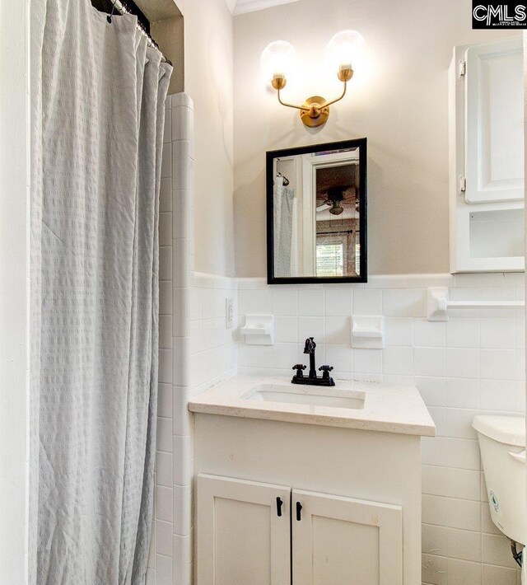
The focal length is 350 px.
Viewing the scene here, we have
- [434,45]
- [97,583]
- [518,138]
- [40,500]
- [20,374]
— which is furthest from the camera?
[434,45]

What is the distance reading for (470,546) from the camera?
1.35 m

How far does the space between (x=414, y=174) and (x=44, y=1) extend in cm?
131

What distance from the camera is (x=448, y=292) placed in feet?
4.63

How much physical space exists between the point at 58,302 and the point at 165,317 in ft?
1.38

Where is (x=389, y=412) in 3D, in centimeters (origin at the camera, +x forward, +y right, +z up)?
(111, 40, -38)

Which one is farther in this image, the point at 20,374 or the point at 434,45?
the point at 434,45

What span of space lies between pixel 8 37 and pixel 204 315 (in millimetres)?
995

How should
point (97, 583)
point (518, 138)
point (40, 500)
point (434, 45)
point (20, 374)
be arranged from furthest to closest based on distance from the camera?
point (434, 45), point (518, 138), point (97, 583), point (40, 500), point (20, 374)

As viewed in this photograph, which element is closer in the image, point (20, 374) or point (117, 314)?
point (20, 374)

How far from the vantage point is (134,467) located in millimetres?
1076

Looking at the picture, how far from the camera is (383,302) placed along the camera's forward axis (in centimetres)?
149

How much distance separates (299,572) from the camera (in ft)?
3.58

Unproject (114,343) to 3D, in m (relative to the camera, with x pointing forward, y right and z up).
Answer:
(0.99, -0.42, -0.14)

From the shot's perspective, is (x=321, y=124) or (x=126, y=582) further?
(x=321, y=124)

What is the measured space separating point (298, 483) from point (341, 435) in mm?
210

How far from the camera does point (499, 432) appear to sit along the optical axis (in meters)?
1.20

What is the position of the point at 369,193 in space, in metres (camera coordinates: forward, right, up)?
(1.53, 0.46, 0.43)

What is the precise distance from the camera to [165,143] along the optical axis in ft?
4.10

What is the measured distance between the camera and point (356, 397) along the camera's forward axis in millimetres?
1376

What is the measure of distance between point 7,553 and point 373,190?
1.54m

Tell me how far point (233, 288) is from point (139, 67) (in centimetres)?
92

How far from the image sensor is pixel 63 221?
847mm
